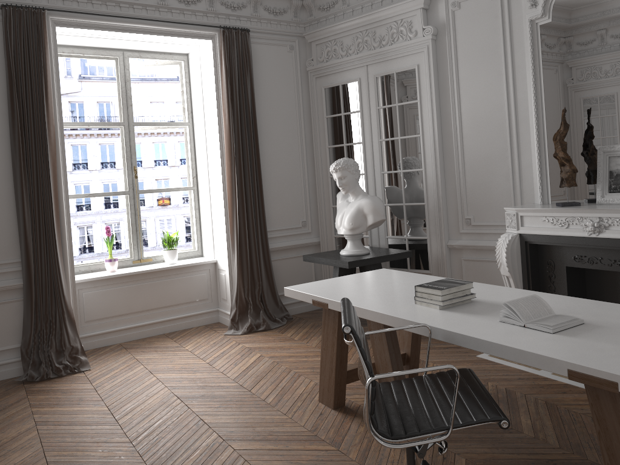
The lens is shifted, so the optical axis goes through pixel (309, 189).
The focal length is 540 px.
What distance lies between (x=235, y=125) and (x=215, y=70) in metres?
0.60

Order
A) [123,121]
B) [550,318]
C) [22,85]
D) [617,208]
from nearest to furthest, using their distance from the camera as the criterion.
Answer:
[550,318]
[617,208]
[22,85]
[123,121]

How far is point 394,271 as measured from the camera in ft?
13.1

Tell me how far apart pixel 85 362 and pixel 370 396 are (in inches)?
136

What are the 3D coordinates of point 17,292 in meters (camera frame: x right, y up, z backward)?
(-2.49, -0.88, -4.56)

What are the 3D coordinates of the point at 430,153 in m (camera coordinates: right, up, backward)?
(1.15, 0.34, -5.13)

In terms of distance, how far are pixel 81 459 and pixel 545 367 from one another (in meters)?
2.53

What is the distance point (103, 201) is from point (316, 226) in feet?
12.9

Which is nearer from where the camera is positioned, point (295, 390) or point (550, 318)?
point (550, 318)

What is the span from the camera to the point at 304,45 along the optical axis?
6.18 metres

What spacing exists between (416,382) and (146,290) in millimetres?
3751

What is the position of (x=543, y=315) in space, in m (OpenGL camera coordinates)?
(1.07, -0.58, -2.46)

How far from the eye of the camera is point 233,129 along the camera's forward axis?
5509mm

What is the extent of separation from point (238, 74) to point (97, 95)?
3721 mm

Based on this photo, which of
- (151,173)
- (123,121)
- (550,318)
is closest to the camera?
(550,318)

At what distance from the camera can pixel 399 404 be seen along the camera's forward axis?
2222 millimetres

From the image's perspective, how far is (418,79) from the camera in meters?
5.16

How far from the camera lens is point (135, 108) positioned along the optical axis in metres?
8.59

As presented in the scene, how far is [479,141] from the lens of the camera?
4.86 metres

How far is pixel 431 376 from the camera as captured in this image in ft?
8.00

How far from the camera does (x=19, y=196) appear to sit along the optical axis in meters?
4.49

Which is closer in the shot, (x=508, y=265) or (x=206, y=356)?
(x=508, y=265)

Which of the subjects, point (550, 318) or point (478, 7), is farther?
point (478, 7)
